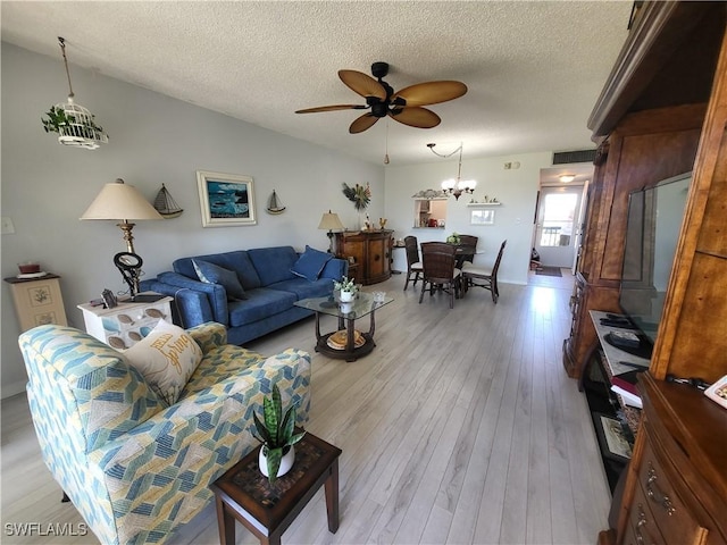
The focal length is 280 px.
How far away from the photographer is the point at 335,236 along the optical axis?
16.5 feet

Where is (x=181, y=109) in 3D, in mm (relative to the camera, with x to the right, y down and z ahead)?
(-1895, -1694, 2891)

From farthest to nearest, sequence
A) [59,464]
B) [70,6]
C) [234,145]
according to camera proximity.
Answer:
[234,145] > [70,6] > [59,464]

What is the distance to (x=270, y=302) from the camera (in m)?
2.93

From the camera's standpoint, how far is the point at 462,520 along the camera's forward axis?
1259 millimetres

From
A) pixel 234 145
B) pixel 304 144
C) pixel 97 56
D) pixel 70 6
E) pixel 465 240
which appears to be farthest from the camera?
pixel 465 240

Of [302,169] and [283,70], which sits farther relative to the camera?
[302,169]

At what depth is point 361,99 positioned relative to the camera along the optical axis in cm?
287

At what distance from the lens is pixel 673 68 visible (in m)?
1.25

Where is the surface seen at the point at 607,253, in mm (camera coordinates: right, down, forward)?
(1762, -136, 2012)

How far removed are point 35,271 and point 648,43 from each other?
3.72 meters

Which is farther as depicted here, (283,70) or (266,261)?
(266,261)

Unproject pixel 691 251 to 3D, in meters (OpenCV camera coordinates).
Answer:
(0.95, -0.06, 0.81)

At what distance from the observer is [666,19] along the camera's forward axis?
863 mm

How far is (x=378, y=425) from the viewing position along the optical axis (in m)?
1.82

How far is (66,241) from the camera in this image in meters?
2.27

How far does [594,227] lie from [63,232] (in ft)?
13.8

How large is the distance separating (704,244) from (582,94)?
261cm

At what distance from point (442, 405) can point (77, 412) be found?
1.94 m

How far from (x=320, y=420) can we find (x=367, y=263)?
12.3ft

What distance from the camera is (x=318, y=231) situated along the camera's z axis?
489cm

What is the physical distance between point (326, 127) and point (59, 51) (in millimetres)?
2425

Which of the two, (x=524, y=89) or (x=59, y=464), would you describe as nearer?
(x=59, y=464)
